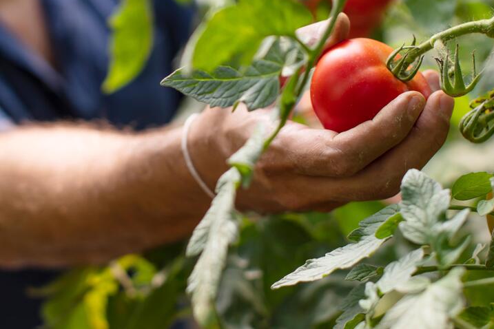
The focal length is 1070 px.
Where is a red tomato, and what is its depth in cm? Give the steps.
Location: (356, 83)
Edges: (312, 100), (421, 73)
Size in pixels = sqrt((421 - 312)**2 + (100 - 73)**2) = 112 px
Actual size ~ 6.7 cm
Depth = focal length * actual size / size in pixels = 1070 * 6.7 / 112 = 64.0 cm
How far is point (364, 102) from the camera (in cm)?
64.0
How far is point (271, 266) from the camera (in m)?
0.923
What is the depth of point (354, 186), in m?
0.670
